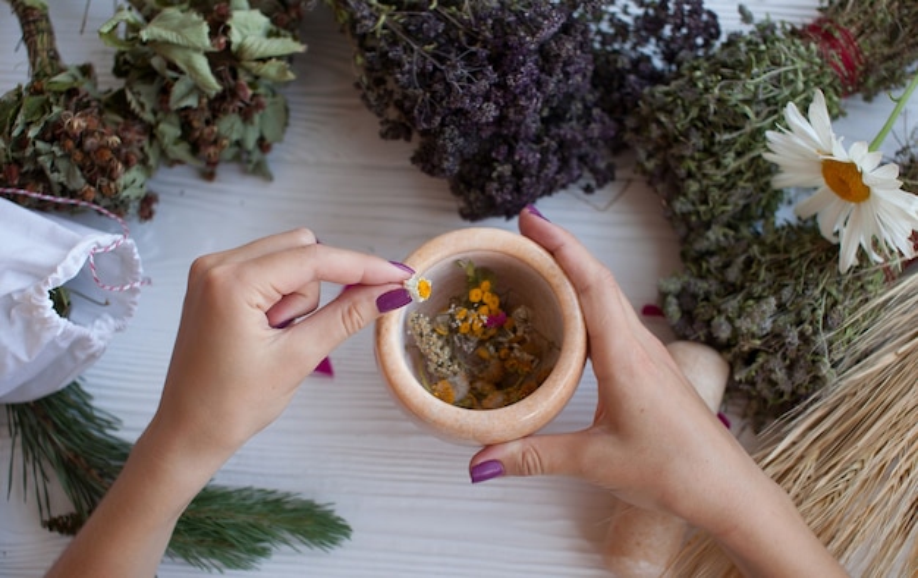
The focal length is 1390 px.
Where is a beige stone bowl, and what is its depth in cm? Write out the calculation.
Location: (522, 288)
Endpoints: (456, 442), (516, 235)
Apparent size = sqrt((516 - 456)^2 + (442 - 235)^2) = 216 px
True size ≈ 9.5 cm
Depth = focal length * true size / apparent size = 1390 * 9.5 / 216 = 61.1 cm
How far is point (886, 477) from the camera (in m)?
0.672
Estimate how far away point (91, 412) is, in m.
0.712
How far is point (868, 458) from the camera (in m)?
0.665
